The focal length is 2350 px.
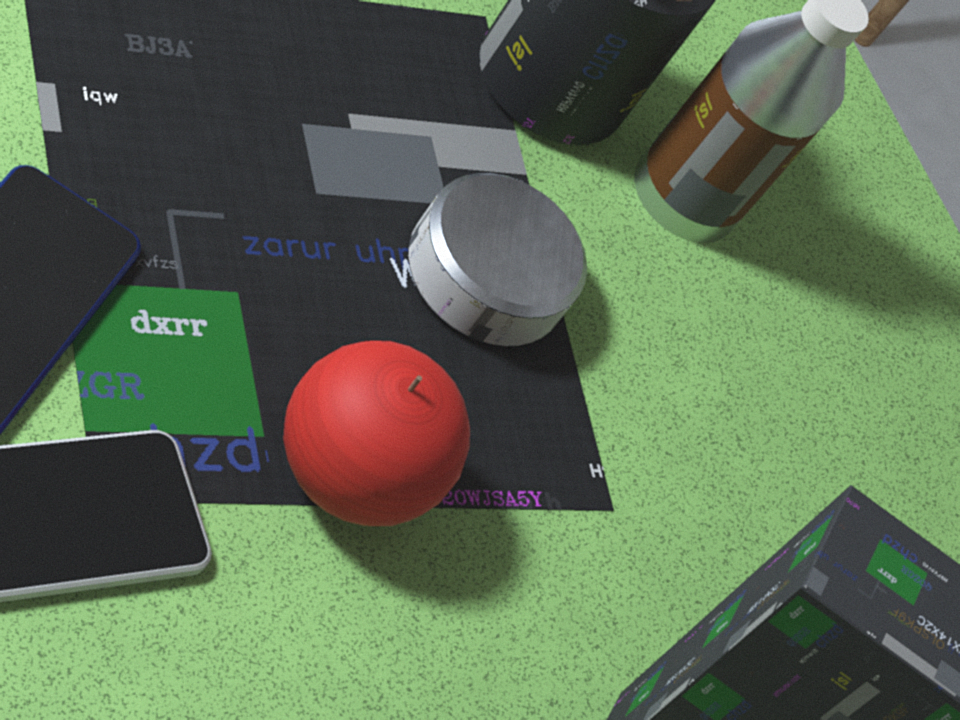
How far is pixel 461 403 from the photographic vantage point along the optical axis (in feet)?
3.416

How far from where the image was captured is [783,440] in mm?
1204

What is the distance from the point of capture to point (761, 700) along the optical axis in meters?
0.941

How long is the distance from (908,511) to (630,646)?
20.1cm

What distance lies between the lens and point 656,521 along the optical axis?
1.140 metres

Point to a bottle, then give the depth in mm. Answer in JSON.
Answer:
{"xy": [748, 119], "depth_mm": 1179}

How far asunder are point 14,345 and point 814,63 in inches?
16.32

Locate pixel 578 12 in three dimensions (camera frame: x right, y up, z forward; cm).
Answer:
(4.9, 17.3, 117.4)

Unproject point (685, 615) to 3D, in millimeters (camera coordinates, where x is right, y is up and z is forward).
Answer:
(98, -121, 1117)

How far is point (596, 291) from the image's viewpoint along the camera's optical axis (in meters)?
1.205

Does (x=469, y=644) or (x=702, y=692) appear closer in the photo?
(x=702, y=692)

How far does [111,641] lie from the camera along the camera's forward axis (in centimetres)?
98.2

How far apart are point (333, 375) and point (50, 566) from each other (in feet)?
0.480

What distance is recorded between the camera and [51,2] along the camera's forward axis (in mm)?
1153

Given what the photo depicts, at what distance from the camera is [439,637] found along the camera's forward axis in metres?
1.052

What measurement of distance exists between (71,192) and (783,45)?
1.165 ft

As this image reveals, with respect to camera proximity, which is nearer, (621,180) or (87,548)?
(87,548)

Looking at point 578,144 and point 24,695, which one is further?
point 578,144
